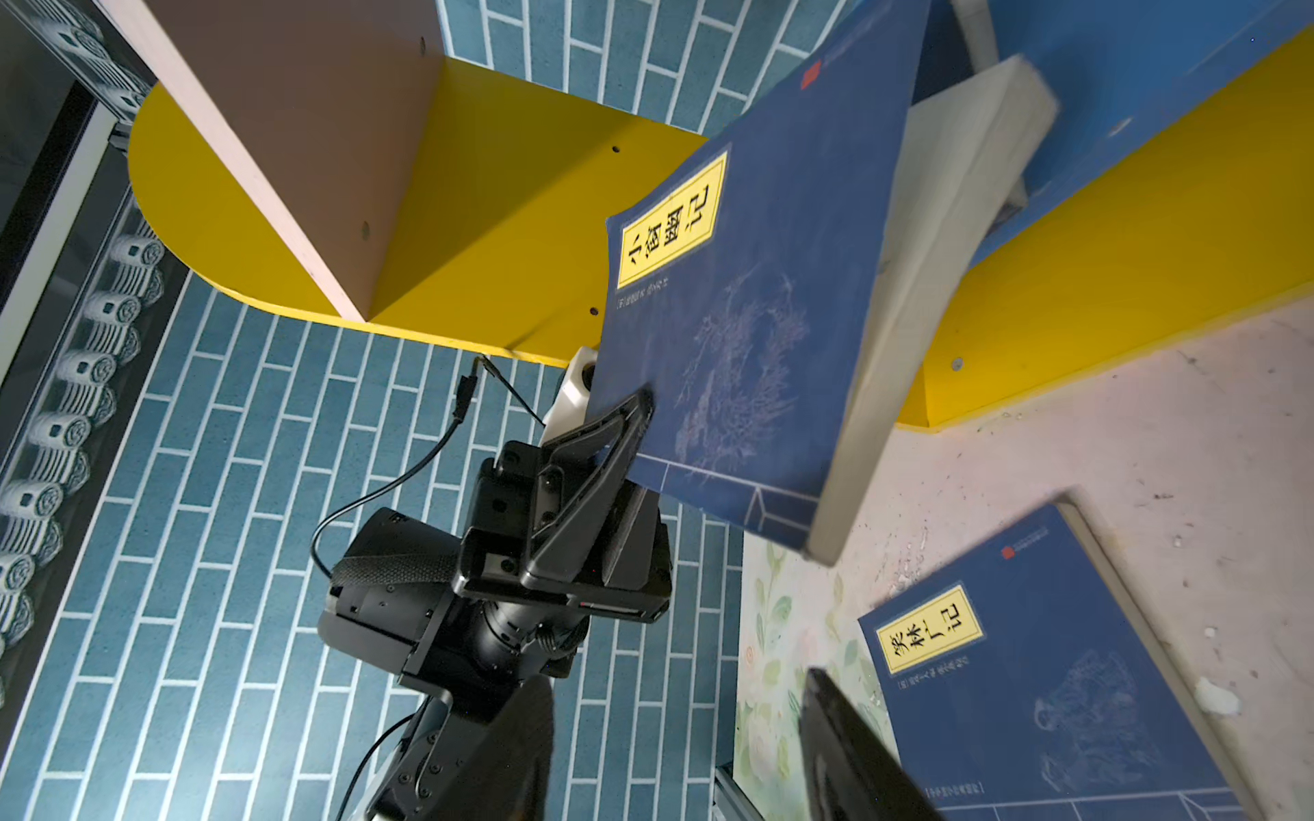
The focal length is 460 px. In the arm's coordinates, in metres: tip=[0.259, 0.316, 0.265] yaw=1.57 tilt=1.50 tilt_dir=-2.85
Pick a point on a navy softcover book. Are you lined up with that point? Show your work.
Navy softcover book: pixel (746, 252)
Spot straight below the gripper: right of the picture
Error right in the picture ≈ 0.045 m (measured parallel to the ground, though from here the point appears left of the landing spot)
Error up in the picture ≈ 0.106 m
Picture right, in the arm's axes = (cos(yaw), sin(yaw)) = (cos(1.57), sin(1.57)) = (0.001, 1.000)
Picture up, in the arm's axes = (-sin(yaw), cos(yaw)) = (-1.000, 0.001)
Move = error right × picture right + error up × picture up = 0.045 × (0.001, 1.000) + 0.106 × (-1.000, 0.001) = (-0.106, 0.045) m
Goal = tip + move = (0.259, 0.316) + (-0.106, 0.045) = (0.153, 0.361) m
Length of the move = √((-0.106)² + 0.045²) = 0.115 m
Lined up (within 0.02 m)? 0.115 ≥ 0.02, so no
